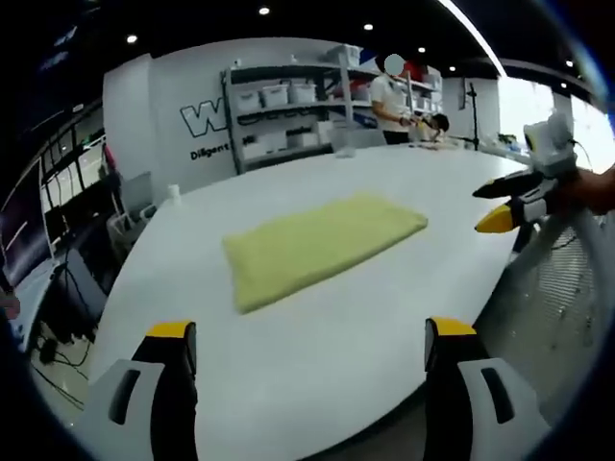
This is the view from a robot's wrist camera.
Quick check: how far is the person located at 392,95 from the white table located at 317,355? Roughly 75.8 inches.
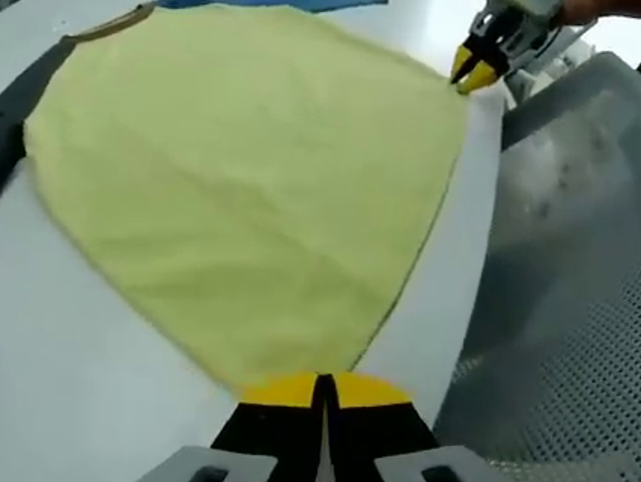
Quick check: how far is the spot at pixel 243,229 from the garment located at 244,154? Roughly 2.2 inches.
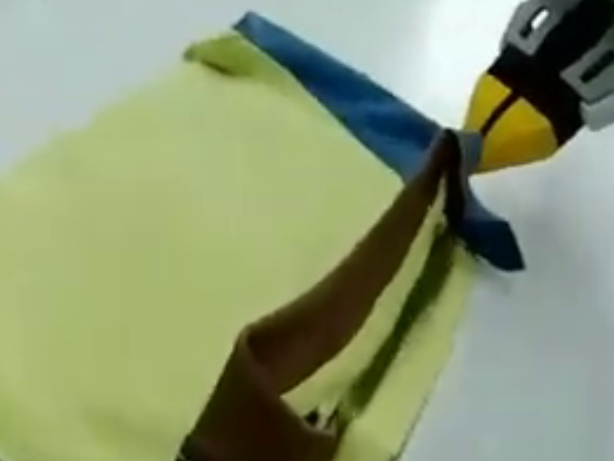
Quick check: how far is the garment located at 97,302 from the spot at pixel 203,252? Roughly 1.8 inches.
